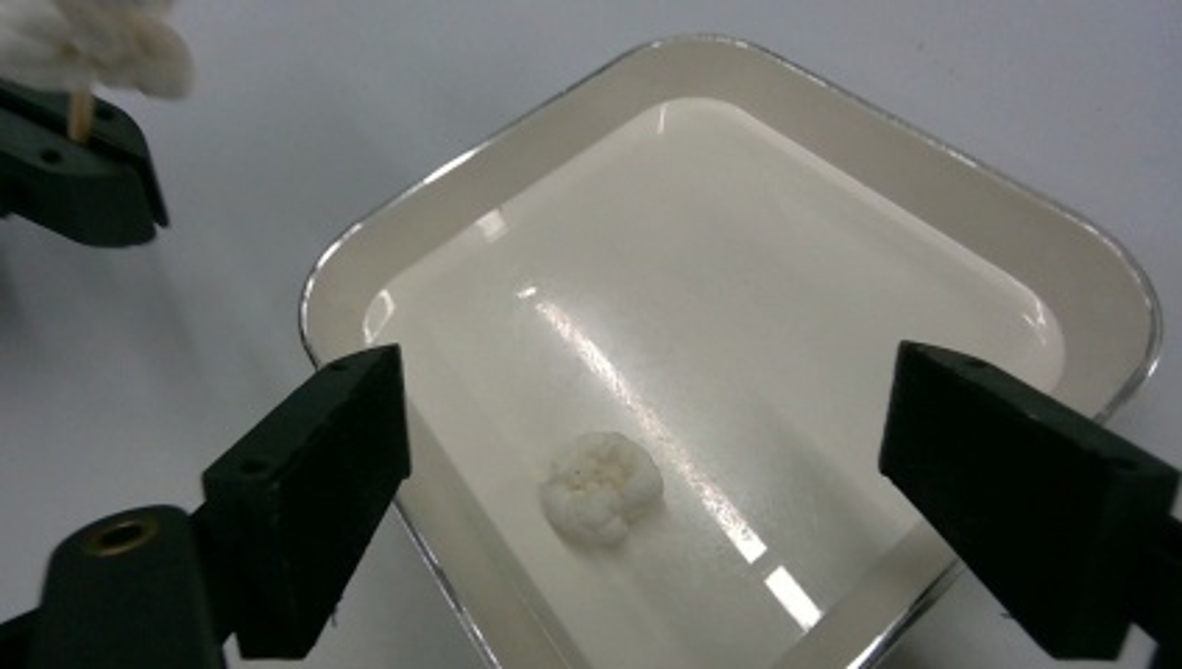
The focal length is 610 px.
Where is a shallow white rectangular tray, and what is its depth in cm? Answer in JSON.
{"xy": [659, 271], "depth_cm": 16.1}
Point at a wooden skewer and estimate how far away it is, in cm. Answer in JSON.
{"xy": [79, 132], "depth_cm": 12.1}
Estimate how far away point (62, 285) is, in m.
0.198
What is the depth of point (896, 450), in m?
0.090
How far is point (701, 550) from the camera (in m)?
0.122
